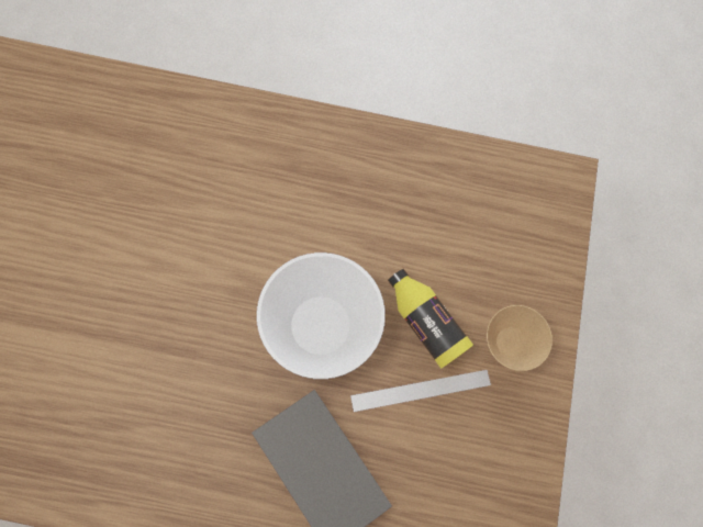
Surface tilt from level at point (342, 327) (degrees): 0 deg
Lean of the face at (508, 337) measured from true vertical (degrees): 90 deg
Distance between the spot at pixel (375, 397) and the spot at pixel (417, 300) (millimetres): 156 millimetres
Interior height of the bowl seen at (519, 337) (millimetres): 43 millimetres
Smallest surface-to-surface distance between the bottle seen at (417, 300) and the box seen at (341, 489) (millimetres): 165 millimetres
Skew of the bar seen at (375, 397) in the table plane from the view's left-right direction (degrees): 11 deg
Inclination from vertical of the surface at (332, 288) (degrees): 25 deg
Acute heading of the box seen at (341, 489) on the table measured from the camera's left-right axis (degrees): 55 deg
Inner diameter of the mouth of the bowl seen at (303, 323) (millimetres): 165 millimetres
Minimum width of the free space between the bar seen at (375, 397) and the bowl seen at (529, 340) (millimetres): 28 millimetres
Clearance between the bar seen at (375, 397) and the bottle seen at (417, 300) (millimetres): 17 millimetres
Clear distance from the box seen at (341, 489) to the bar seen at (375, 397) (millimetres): 30 millimetres
